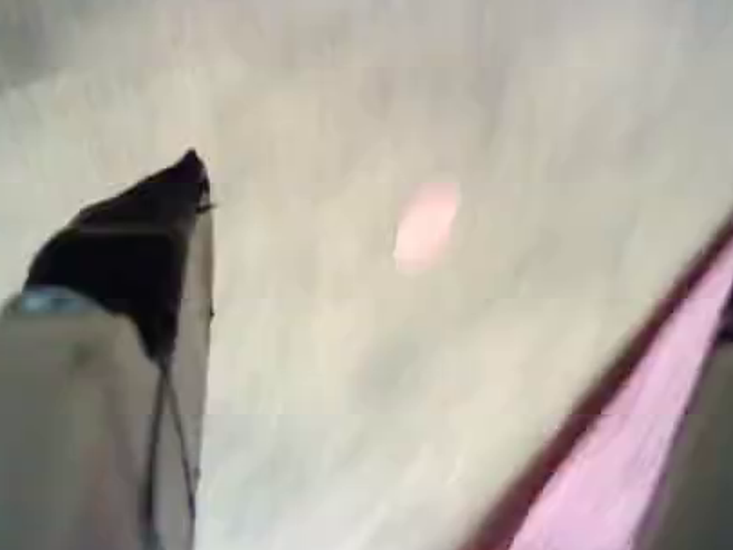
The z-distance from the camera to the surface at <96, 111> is 8.8 centimetres.
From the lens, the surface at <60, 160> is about 8.8 centimetres away.
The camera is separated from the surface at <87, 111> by 8.7 centimetres.
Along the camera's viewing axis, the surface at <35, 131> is 8.5 centimetres out.
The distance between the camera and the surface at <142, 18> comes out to 8.6 centimetres.
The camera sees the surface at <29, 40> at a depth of 8.0 centimetres.
